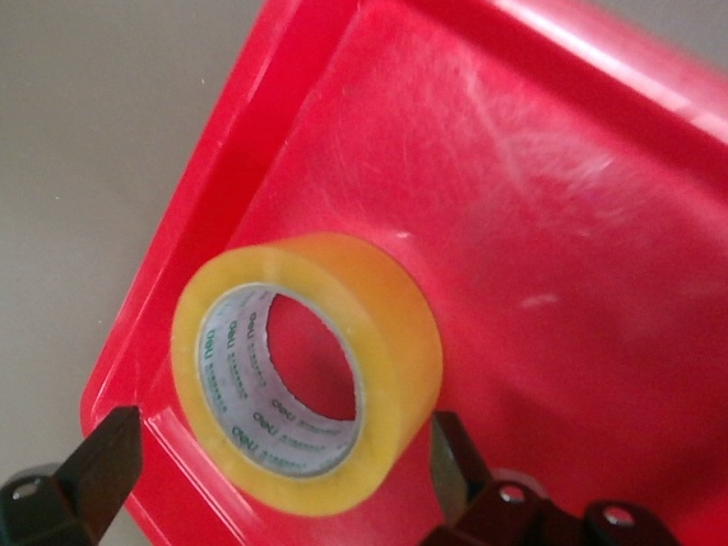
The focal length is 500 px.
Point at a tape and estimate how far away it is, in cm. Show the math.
Location: (310, 463)
Edges: (181, 401), (440, 351)
Apparent span = sqrt((440 - 181)^2 + (401 - 351)^2) = 264 px
Physical span: about 12.0 cm
Depth = focal length * physical span / apparent span = 500 * 12.0 / 264 = 22.7 cm
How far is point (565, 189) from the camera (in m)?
0.176
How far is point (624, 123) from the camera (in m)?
0.160
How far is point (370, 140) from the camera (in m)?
0.213
